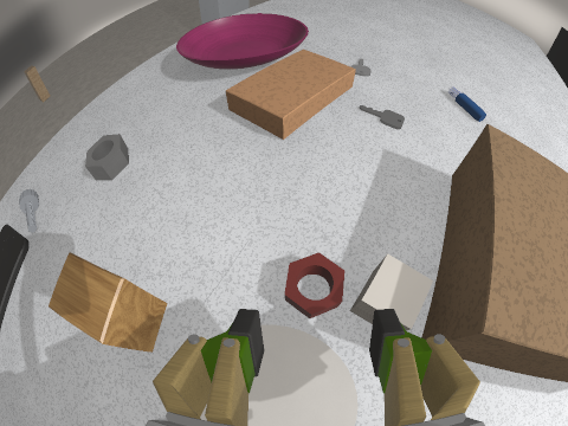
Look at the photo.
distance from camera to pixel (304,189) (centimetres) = 19.8
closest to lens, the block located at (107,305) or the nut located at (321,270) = block
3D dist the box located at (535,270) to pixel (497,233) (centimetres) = 3.1
